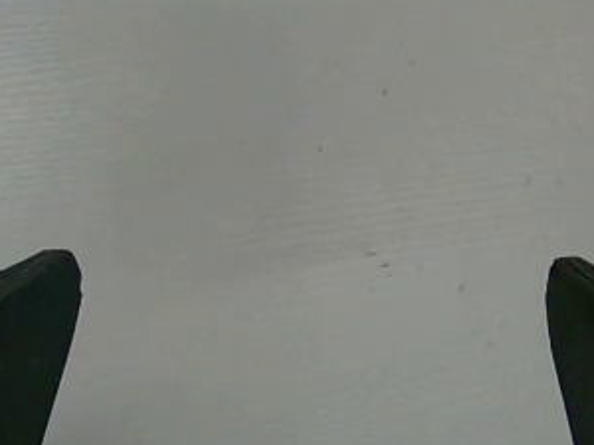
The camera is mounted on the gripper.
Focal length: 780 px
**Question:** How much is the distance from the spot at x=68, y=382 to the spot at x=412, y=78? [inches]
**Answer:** 7 in

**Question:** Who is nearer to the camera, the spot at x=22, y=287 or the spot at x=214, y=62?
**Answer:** the spot at x=22, y=287

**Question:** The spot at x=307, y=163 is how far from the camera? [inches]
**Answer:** 12 in

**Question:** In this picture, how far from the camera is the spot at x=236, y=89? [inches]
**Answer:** 12 in

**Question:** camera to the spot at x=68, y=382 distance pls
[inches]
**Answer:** 11 in

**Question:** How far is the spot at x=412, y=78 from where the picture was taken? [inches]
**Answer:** 13 in

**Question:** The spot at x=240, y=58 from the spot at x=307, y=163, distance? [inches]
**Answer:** 2 in

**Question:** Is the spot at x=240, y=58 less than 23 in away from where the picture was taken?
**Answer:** yes

